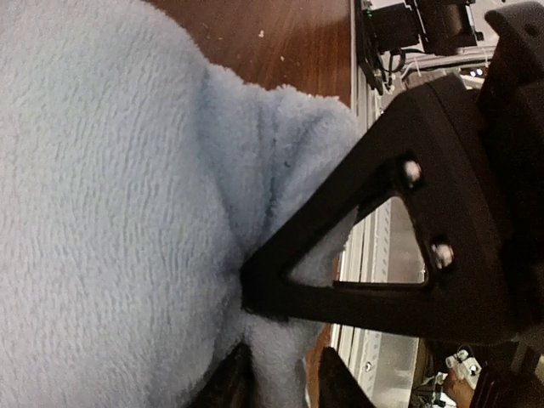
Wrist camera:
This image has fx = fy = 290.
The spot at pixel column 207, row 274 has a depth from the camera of 7.5 centimeters.
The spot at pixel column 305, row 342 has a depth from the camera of 8.9 centimeters.
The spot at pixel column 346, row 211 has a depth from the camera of 7.6 centimeters.
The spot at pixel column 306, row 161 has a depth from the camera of 8.6 centimeters.
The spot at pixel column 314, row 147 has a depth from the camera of 8.5 centimeters.
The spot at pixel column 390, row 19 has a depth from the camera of 28.8 centimeters.
